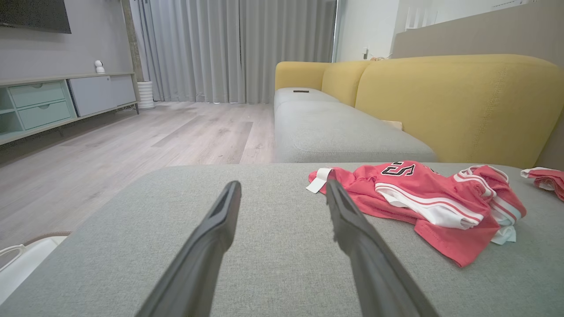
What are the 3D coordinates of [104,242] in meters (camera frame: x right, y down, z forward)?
(-0.245, 0.104, 0.288)

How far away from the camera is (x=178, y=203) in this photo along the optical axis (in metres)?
0.364

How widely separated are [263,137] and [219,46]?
2.378 metres

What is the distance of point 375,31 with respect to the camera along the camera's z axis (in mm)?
2047

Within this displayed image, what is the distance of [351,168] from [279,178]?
0.604 ft

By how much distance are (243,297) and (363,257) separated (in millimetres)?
197

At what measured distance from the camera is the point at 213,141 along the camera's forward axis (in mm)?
1833

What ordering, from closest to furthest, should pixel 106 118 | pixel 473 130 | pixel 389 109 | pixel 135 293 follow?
pixel 135 293, pixel 473 130, pixel 389 109, pixel 106 118

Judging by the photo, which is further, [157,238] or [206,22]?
[206,22]

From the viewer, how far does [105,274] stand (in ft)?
0.787

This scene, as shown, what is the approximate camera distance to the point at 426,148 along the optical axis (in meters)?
0.792

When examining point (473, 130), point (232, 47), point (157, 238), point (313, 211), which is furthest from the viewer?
point (232, 47)

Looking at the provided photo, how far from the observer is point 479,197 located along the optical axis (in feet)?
0.865

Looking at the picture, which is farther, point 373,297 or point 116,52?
point 116,52

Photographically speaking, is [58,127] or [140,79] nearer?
[58,127]

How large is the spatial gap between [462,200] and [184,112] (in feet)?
10.417

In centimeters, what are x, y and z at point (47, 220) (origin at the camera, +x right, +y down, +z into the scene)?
(-99.1, 22.5, 86.0)

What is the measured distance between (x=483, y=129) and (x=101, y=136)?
8.515 feet

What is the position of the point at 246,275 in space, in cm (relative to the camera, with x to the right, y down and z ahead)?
(-3.9, 12.3, 24.2)

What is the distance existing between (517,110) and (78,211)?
1.701 meters

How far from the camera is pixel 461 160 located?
0.742 meters

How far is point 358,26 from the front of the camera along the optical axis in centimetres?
249.2

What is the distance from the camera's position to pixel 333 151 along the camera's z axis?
737 mm
